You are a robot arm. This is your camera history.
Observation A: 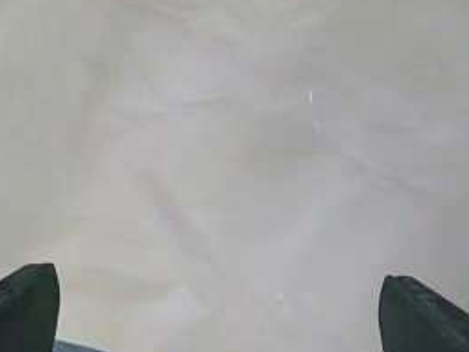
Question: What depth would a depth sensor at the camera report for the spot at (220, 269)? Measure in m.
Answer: About 0.361 metres

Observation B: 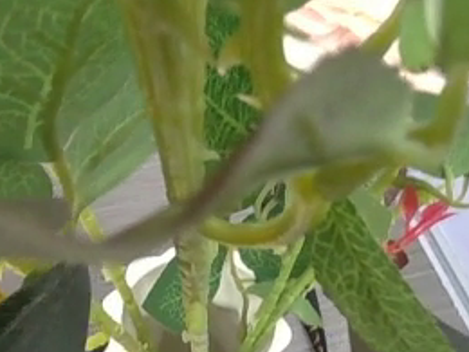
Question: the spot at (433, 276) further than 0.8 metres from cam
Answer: No

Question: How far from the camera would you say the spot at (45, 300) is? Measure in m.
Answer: About 0.121 metres

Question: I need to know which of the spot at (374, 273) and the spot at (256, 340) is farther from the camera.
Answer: The spot at (256, 340)

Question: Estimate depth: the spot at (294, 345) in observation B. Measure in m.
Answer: About 0.529 metres

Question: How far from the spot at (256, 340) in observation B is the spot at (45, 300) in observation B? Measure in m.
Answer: About 0.144 metres

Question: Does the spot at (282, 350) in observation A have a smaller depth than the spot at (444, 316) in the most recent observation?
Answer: Yes

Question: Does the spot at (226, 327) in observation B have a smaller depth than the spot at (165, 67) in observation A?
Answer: Yes

